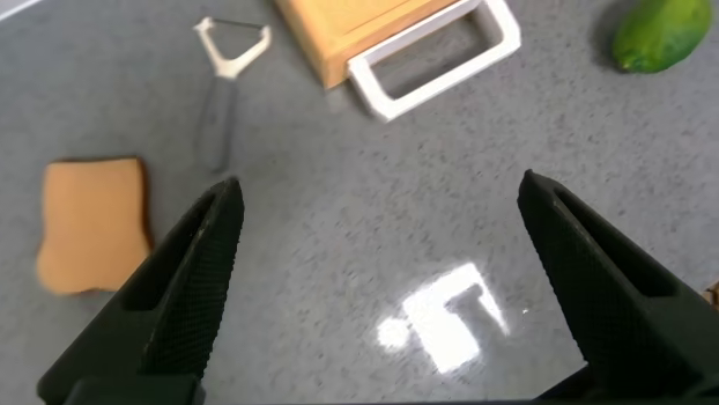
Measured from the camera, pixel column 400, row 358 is 35 centimeters away.
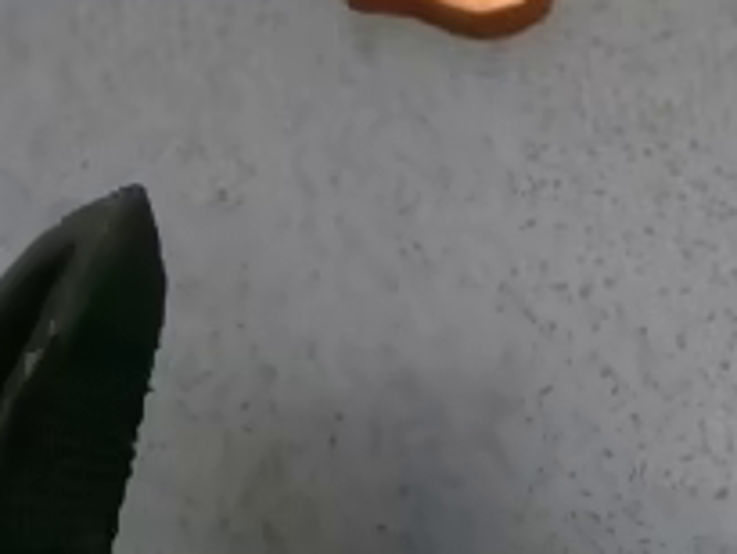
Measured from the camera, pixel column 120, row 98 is 49 centimeters away.
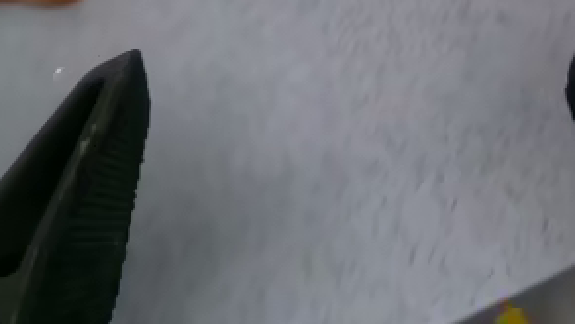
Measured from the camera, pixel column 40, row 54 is 41 centimeters away.
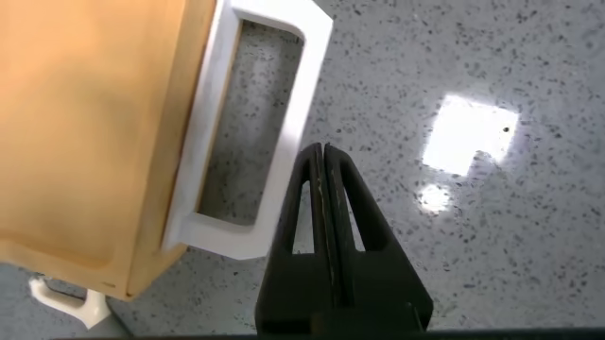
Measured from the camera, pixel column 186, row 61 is 14 centimeters away.
